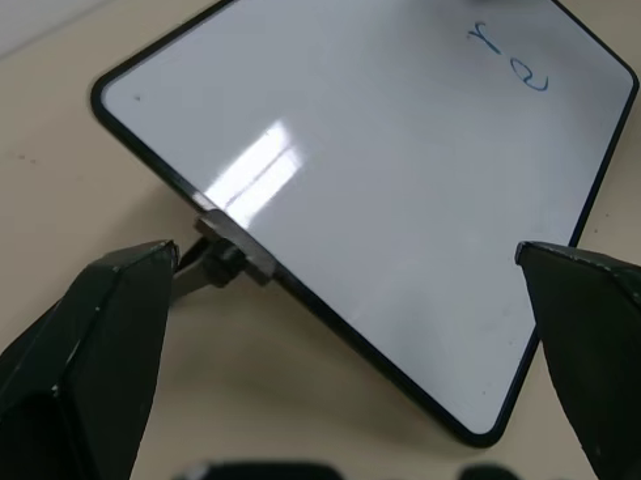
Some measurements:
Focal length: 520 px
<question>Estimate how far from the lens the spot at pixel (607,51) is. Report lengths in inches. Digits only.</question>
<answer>13.2</answer>
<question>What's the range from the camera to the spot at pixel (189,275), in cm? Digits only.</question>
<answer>19.3</answer>
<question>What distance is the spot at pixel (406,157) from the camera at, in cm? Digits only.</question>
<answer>22.7</answer>
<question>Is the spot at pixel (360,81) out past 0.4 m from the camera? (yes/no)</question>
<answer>no</answer>
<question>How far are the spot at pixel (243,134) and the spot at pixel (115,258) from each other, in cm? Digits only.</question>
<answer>12.2</answer>
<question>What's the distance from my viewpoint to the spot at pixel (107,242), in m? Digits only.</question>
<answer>0.301</answer>
